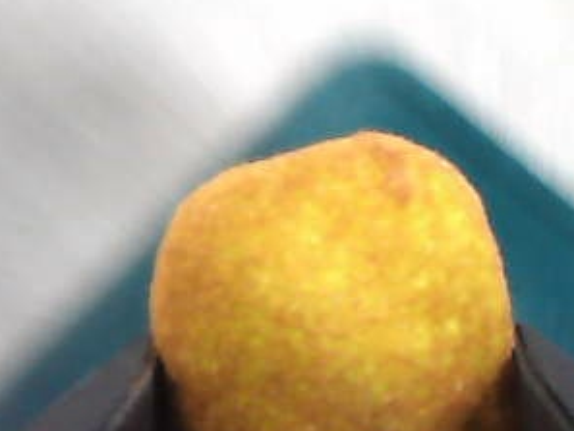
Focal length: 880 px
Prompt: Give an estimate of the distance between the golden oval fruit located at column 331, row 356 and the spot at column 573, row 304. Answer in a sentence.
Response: The spot at column 573, row 304 lies at a distance from the golden oval fruit located at column 331, row 356 of about 26.5 cm.

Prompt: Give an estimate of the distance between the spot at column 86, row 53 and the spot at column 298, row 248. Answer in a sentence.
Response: The spot at column 298, row 248 lies at a distance from the spot at column 86, row 53 of about 29.4 cm.

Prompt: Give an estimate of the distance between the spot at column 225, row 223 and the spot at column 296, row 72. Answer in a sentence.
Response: The spot at column 296, row 72 lies at a distance from the spot at column 225, row 223 of about 27.2 cm.

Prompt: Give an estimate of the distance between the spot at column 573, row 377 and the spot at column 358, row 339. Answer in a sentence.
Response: The spot at column 358, row 339 lies at a distance from the spot at column 573, row 377 of about 2.6 cm.

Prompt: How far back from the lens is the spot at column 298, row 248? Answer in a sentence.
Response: Measured from the camera, the spot at column 298, row 248 is 10.5 cm away.

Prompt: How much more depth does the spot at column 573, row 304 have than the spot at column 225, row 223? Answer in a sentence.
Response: Subtracting the depth of the spot at column 225, row 223 from that of the spot at column 573, row 304 gives 23.2 cm.

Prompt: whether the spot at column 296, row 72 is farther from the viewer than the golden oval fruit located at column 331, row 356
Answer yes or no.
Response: yes

